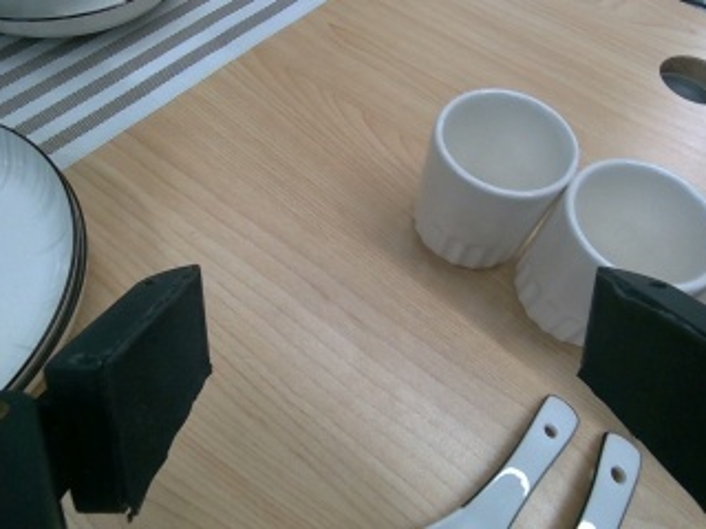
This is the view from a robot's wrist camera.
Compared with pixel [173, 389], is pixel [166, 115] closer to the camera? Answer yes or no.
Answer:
No.
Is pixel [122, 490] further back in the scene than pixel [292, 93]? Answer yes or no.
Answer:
No.
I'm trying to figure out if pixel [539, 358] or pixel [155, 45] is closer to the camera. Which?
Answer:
Pixel [539, 358].
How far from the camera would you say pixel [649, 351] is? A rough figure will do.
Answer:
79mm.
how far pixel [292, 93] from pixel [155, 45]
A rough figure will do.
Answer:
103mm.
